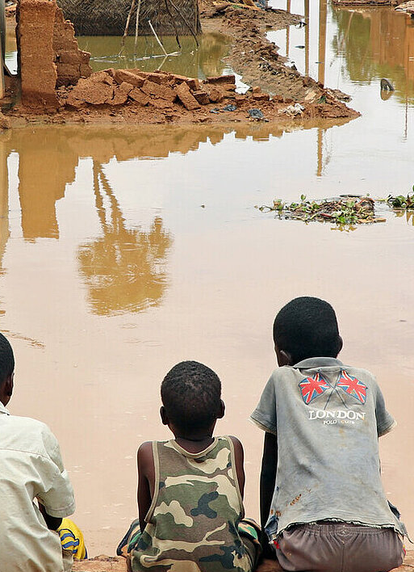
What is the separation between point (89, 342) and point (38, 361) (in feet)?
1.36

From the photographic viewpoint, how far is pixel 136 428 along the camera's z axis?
433cm

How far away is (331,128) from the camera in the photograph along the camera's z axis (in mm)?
12283

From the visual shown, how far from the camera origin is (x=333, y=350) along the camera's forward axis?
9.19 feet

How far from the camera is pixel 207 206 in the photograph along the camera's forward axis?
8.60 metres

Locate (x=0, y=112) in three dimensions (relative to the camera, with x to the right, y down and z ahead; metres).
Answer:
(-3.01, -2.52, 12.56)

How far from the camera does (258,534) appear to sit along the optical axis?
110 inches

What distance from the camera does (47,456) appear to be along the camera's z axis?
2.56m

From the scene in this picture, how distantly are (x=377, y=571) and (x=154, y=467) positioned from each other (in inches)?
28.1

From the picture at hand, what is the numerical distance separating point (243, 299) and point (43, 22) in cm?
785

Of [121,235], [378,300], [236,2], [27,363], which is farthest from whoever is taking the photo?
[236,2]

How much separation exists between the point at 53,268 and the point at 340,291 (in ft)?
7.30

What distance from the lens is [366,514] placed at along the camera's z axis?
2.49m

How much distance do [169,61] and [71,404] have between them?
15.5m

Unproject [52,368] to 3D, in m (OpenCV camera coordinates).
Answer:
(-0.90, 0.48, 4.99)

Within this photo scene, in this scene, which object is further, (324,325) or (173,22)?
(173,22)

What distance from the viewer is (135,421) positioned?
440 centimetres

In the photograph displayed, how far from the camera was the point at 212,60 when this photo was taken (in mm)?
19511

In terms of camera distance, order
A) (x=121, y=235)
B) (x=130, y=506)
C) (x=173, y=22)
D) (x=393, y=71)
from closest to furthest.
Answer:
(x=130, y=506), (x=121, y=235), (x=393, y=71), (x=173, y=22)

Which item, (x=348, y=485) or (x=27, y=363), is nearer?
(x=348, y=485)

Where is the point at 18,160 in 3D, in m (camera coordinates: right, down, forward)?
(-2.26, -1.51, 10.36)

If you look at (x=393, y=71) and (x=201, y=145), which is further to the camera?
(x=393, y=71)

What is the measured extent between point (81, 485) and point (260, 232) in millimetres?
4286
